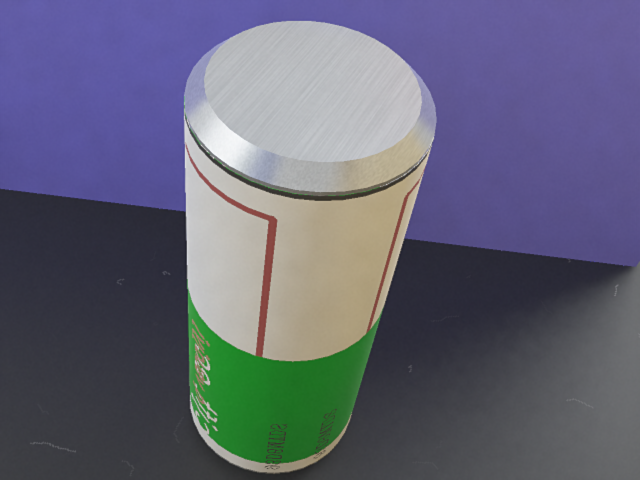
The photo places the can seen at [293, 230] at a depth of 6.3 in.
The photo places the surface at [563, 74] at a depth of 10.1 in.
The photo places the surface at [379, 422] at a depth of 10.5 in.
The photo places the surface at [225, 331] at a depth of 7.7 in.
The photo places the surface at [52, 473] at a depth of 9.6 in.
